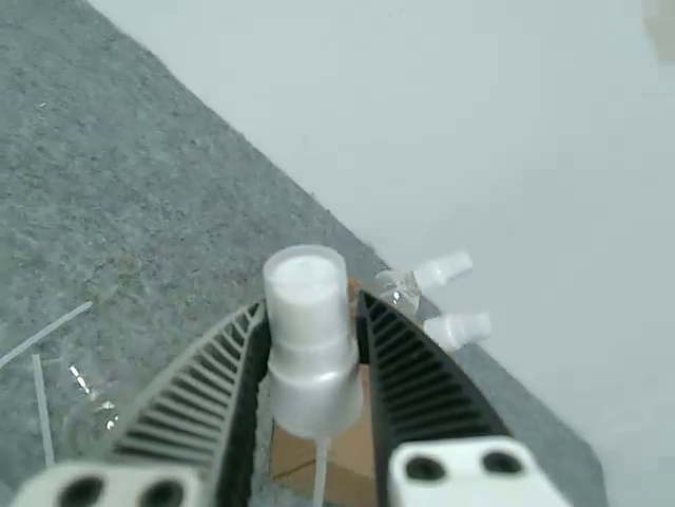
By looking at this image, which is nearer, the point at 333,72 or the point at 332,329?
the point at 332,329

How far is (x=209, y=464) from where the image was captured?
0.08 m

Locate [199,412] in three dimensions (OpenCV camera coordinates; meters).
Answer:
(-0.026, 0.029, 0.091)

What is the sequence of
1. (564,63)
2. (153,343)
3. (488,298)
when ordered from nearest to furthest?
(153,343), (564,63), (488,298)

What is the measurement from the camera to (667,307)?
64.3cm

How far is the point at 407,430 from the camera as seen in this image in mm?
88

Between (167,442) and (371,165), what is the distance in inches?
19.21

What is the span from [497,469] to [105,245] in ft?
1.05

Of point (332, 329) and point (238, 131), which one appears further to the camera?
point (238, 131)

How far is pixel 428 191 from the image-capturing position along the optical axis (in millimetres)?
561

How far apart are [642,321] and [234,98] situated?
0.61 m

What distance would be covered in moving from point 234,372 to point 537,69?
469 millimetres

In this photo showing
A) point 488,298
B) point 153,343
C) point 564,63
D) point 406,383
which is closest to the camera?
point 406,383

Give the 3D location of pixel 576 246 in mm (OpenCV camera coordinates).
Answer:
(298, -16, 590)

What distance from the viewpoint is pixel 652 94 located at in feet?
1.55

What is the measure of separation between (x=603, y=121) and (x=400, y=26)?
230 millimetres

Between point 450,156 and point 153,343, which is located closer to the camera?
point 153,343

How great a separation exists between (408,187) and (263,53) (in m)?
0.22

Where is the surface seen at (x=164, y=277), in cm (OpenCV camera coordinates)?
(-12.7, 1.3, 35.5)

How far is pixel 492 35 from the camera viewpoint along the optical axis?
449 millimetres

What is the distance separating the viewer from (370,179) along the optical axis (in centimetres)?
55.8

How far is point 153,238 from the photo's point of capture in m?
0.37

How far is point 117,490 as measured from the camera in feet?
0.23
